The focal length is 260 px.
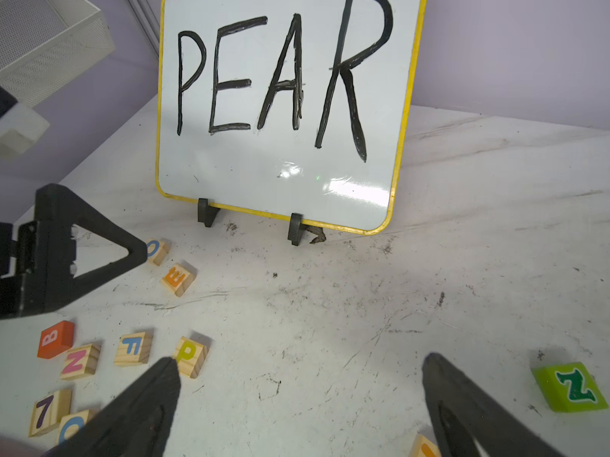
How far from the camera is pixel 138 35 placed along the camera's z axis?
1.891 ft

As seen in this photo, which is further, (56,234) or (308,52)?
(308,52)

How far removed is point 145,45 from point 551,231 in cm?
83.4

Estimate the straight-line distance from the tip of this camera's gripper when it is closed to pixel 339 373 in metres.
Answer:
0.179

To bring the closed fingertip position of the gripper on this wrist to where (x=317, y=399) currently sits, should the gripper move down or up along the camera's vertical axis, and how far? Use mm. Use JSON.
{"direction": "down", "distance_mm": 100}

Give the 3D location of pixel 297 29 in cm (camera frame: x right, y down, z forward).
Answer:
(-0.9, -21.5, 29.2)

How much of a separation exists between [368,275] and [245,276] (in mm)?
149

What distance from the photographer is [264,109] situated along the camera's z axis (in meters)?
0.316

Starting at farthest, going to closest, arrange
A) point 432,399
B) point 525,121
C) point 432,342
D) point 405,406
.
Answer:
point 525,121 > point 432,342 > point 405,406 > point 432,399

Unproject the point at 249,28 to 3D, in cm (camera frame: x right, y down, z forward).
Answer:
(-7.0, -23.2, 31.2)

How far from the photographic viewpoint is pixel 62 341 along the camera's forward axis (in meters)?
0.298

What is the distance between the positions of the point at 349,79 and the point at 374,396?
0.297m

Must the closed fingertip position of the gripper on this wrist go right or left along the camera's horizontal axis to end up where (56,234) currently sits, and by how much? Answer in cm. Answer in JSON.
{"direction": "left", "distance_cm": 13.6}

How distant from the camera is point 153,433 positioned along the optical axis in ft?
0.269

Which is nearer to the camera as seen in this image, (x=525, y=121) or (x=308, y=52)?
(x=308, y=52)

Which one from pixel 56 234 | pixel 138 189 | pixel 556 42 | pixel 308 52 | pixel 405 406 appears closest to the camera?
pixel 56 234

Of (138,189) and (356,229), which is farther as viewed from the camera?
(138,189)

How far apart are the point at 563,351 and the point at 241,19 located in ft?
1.541

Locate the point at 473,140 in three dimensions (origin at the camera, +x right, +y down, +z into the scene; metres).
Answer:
(0.242, -0.119, 0.375)

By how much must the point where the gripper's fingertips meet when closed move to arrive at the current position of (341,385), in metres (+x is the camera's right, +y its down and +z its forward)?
(0.037, 0.089, 0.150)

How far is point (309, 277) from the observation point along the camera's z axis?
30.6 cm

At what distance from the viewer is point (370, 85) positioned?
10.69 inches

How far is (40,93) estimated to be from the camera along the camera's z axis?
37.0 centimetres

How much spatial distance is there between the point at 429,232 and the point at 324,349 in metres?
0.178

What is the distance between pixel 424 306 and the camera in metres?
0.271

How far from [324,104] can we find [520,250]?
0.857 feet

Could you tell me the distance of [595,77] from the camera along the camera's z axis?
0.335 m
